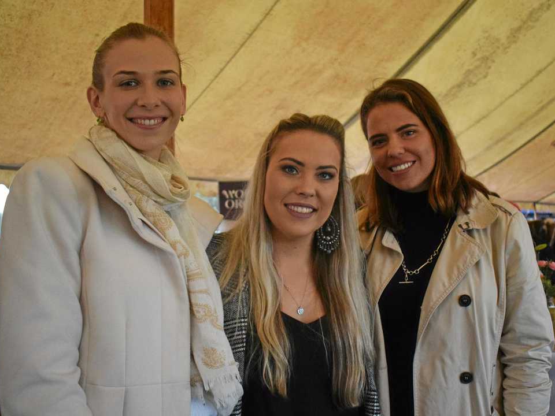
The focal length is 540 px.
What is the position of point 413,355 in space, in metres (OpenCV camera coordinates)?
(0.41, 0.44, 1.61)

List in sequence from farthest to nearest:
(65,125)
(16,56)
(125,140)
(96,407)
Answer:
(65,125) → (16,56) → (125,140) → (96,407)

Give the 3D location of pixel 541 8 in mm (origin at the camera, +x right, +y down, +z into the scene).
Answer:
(2774, -2100, 5612)

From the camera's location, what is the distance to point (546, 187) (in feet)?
32.0

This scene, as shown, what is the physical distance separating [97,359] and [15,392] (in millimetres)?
149

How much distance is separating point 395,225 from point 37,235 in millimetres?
1105

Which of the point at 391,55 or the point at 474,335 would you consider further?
the point at 391,55

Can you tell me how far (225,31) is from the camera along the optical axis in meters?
4.53

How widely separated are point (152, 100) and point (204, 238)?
0.39m

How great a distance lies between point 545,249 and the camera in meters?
4.78

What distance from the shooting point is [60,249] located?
1.09 meters

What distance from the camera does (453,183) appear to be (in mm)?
1688

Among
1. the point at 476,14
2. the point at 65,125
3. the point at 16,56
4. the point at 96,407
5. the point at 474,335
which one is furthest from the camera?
the point at 476,14

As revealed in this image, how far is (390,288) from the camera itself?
1.68 meters

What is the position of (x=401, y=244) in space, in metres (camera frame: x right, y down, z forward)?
(0.40, 0.12, 1.75)

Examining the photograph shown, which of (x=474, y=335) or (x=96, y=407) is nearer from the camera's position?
(x=96, y=407)

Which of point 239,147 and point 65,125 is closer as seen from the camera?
point 65,125

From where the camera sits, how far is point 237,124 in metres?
5.52

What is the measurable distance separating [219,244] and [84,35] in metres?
3.03

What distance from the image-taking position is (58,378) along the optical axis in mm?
1031

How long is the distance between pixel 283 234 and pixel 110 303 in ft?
2.15

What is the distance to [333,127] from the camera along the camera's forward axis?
164 centimetres

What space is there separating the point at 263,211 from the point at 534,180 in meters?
8.82
